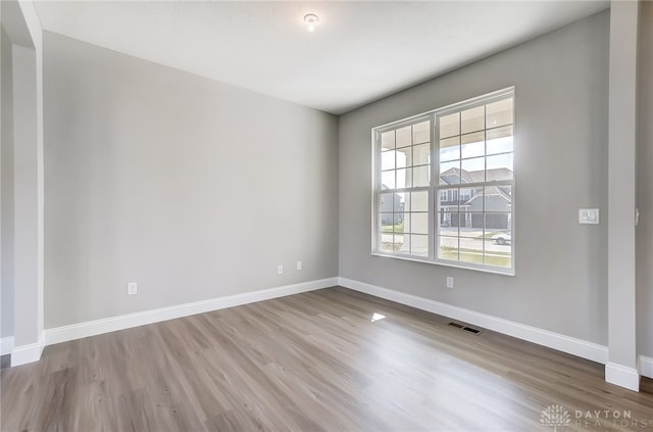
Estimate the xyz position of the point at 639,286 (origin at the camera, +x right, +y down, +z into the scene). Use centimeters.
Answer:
(237, 53, 218)

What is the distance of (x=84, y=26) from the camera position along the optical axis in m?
2.54

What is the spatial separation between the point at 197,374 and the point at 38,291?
153cm

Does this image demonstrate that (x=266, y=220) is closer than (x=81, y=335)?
No

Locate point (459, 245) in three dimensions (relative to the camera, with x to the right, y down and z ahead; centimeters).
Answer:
(154, 34, 332)

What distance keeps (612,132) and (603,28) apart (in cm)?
96

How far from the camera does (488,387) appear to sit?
199 centimetres

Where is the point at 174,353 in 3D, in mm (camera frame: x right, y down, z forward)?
(-1301, 1183, 2471)

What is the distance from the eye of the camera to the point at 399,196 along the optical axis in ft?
13.3

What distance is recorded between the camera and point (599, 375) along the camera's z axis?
7.05 feet

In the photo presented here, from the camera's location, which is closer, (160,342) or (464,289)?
(160,342)

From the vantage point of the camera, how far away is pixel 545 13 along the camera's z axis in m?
2.35

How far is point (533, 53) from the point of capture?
8.86ft

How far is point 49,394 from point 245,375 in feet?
4.13

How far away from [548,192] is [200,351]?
11.2ft

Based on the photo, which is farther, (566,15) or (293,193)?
(293,193)

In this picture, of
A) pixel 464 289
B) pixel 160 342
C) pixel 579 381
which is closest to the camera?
pixel 579 381

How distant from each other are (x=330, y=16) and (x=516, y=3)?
1458 millimetres

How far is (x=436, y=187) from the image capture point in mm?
3537

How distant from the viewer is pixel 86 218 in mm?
2801

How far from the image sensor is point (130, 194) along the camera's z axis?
301 cm

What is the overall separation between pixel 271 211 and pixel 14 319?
104 inches

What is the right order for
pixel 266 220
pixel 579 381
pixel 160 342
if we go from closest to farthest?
pixel 579 381 < pixel 160 342 < pixel 266 220
